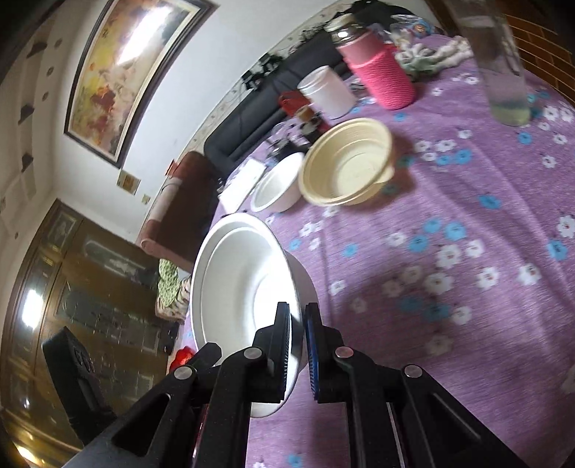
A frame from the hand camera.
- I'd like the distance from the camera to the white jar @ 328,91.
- roughly 15.7 in
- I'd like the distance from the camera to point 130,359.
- roughly 85.6 in
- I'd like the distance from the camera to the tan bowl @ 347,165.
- roughly 13.3 in
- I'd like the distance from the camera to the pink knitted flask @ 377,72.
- roughly 10.5 in
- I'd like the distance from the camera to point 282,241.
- roughly 14.9 in
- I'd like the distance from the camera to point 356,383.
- roughly 2.3 in
